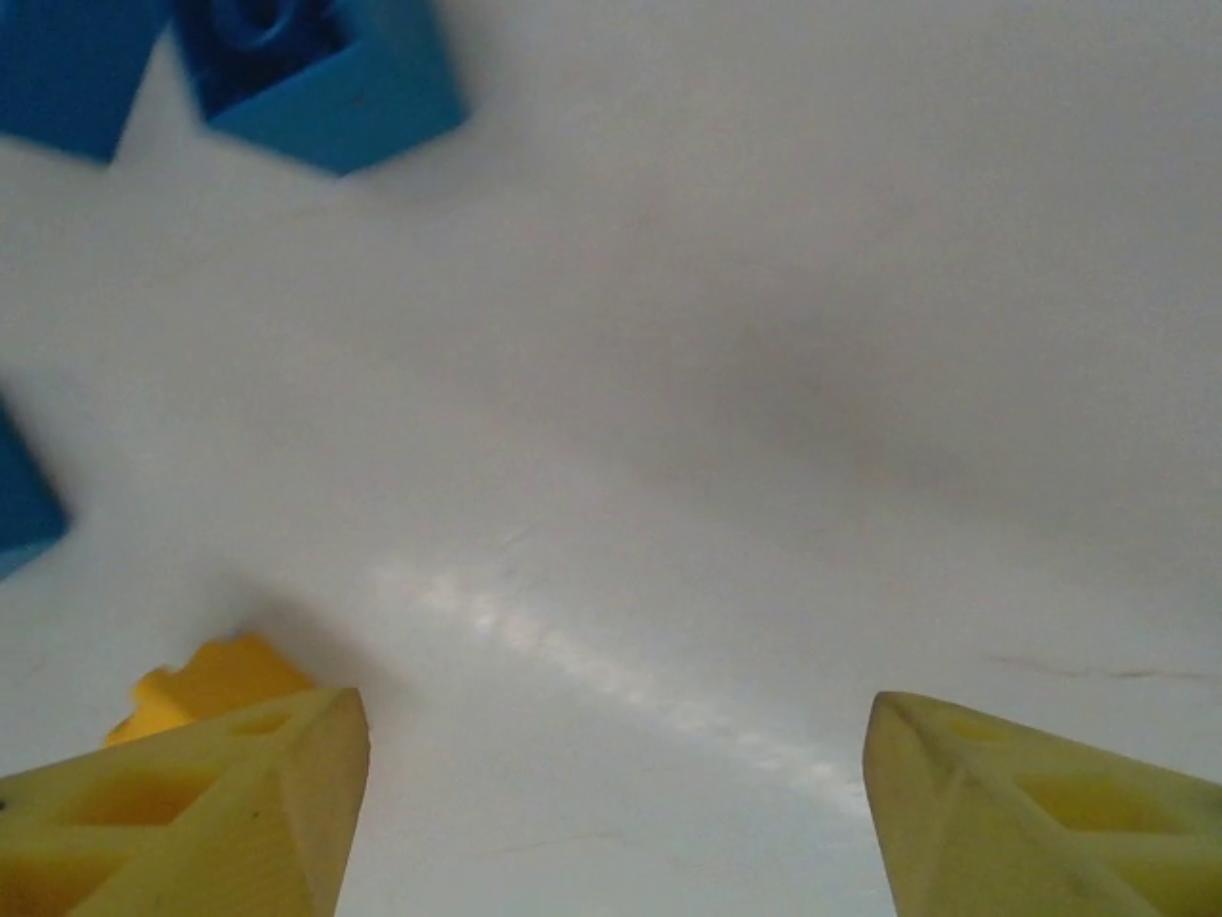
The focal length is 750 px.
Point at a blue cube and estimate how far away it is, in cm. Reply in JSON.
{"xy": [337, 85], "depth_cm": 11.7}
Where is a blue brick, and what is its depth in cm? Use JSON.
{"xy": [73, 56], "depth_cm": 15.3}
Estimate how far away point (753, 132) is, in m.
0.139
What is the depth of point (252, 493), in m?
0.176
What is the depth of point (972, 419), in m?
0.136
